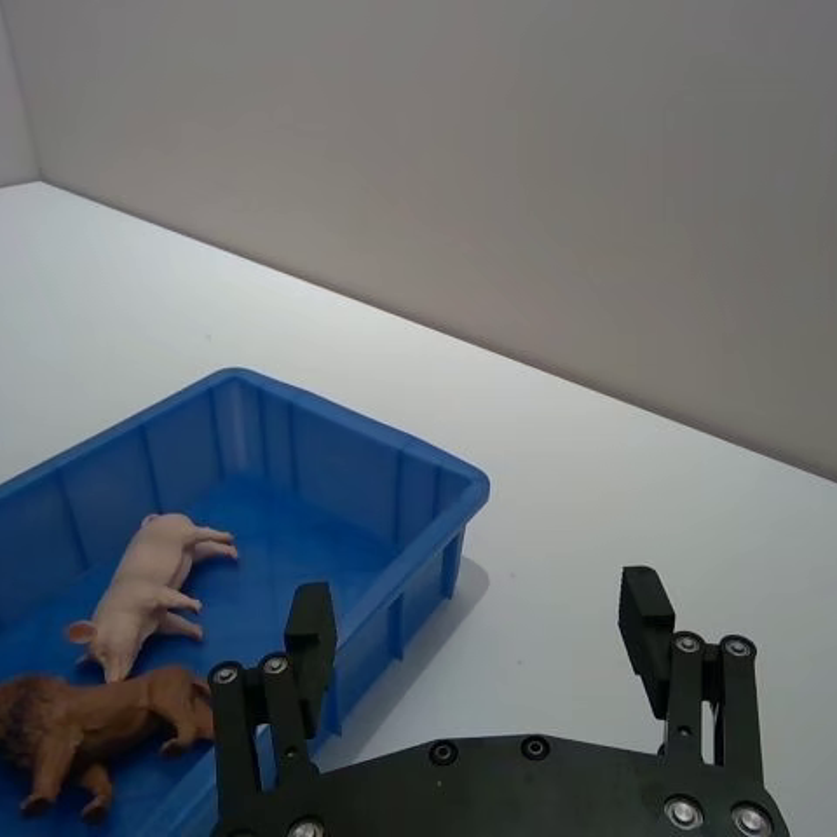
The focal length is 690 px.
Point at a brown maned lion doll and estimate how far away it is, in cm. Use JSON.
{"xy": [51, 728], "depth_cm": 25.1}
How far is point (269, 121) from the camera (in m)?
0.630
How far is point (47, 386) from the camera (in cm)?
49.6
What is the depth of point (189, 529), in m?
0.348
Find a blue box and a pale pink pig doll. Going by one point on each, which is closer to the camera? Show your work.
Blue box: at (333, 497), depth ≈ 40.1 cm
Pale pink pig doll: at (159, 557), depth ≈ 33.1 cm
Comparison: 33.1 < 40.1
Closer to the camera: pale pink pig doll
